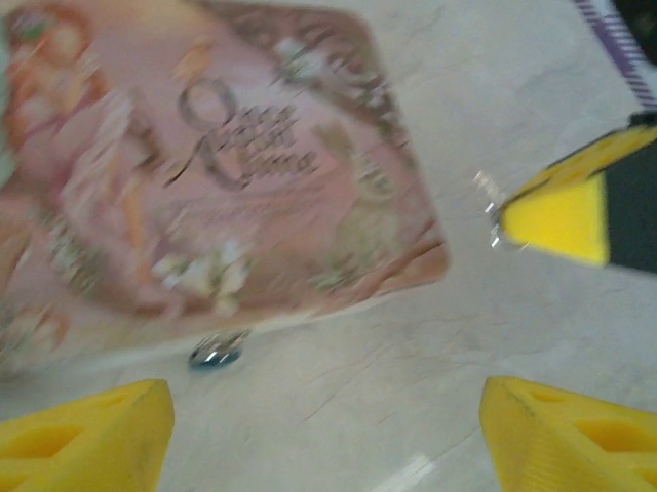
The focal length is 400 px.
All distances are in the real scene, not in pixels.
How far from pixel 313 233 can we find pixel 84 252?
96 mm

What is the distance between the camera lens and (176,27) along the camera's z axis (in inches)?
7.98

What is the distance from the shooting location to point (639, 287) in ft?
1.28

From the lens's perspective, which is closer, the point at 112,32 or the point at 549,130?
the point at 112,32

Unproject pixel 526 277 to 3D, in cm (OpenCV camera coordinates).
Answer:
(17.4, 2.6, 34.4)

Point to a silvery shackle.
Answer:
(217, 352)

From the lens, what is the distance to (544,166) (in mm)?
401

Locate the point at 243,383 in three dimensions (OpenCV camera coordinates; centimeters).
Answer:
(-4.7, 8.1, 23.9)

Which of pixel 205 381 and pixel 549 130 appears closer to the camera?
pixel 205 381

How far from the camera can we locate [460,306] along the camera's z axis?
0.31 m

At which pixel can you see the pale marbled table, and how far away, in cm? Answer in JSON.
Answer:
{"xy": [462, 339], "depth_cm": 30.1}

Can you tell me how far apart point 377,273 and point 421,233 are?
0.121 ft

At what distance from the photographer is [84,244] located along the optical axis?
6.13 inches

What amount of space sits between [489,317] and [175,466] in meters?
0.24

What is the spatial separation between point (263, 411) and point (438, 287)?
0.16 m

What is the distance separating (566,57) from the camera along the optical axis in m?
0.49

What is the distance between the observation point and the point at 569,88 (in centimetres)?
46.5

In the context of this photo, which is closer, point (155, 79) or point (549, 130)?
point (155, 79)

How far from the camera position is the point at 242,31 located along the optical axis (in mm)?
216
